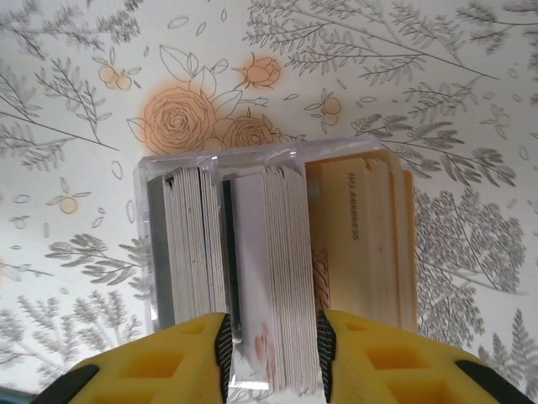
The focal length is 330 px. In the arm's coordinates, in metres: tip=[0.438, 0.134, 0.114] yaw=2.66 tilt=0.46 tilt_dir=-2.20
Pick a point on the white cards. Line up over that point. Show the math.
White cards: at (269, 252)
Going straight down, the gripper lands at: (268, 296)
Error right in the picture ≈ 0.001 m
Error up in the picture ≈ 0.016 m
Picture right, in the arm's axes = (cos(yaw), sin(yaw)) = (cos(2.66), sin(2.66)) = (-0.886, 0.463)
Picture up, in the arm's axes = (-sin(yaw), cos(yaw)) = (-0.463, -0.886)
Move = error right · picture right + error up · picture up = 0.001 · (-0.886, 0.463) + 0.016 · (-0.463, -0.886) = (-0.008, -0.014) m
Goal = tip + move = (0.438, 0.134) + (-0.008, -0.014) = (0.430, 0.120) m
Distance to move = √((-0.008)² + (-0.014)²) = 0.016 m
Lined up already (within 0.02 m)? 0.016 < 0.02, so yes
